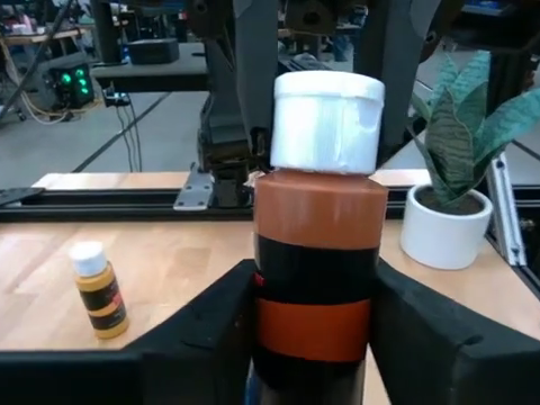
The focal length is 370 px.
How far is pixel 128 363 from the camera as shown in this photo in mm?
35

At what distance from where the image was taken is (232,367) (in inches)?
2.77

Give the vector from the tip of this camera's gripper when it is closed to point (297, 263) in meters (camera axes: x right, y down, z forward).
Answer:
(-0.004, -0.006, -0.026)

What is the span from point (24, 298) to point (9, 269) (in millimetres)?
74

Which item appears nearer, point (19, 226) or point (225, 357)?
point (225, 357)

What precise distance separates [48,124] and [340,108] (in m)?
4.47

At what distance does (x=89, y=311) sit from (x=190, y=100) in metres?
4.06

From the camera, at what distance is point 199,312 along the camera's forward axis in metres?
0.07

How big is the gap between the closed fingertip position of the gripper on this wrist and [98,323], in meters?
0.31

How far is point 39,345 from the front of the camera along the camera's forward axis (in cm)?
35.4

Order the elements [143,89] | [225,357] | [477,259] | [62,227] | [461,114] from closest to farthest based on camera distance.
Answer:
[225,357] → [461,114] → [477,259] → [62,227] → [143,89]

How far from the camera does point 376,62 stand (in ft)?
0.37

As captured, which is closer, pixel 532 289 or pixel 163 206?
pixel 532 289

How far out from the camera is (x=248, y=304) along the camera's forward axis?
0.08 meters

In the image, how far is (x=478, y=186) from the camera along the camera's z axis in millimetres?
496

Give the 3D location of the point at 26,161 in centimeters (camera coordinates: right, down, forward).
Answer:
(-198.8, -33.4, 295.9)

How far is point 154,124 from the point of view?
348.0 cm

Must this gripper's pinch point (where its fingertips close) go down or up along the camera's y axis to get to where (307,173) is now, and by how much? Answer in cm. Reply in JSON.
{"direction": "up", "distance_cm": 2.7}

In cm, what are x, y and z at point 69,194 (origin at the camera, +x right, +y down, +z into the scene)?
(-33.1, -1.4, 59.9)

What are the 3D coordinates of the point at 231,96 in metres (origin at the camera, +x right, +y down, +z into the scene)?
(-0.051, -0.138, 0.476)

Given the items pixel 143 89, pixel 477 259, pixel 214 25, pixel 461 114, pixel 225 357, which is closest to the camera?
pixel 225 357

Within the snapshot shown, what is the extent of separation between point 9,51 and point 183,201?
175.30 inches

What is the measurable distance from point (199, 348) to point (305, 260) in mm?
33

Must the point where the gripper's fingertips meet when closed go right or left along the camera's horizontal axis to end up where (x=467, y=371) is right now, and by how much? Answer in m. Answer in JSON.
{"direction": "right", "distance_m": 0.020}

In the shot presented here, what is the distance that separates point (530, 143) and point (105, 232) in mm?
3523

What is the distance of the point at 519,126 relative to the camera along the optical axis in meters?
0.37

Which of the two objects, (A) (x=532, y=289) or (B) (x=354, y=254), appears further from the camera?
(A) (x=532, y=289)
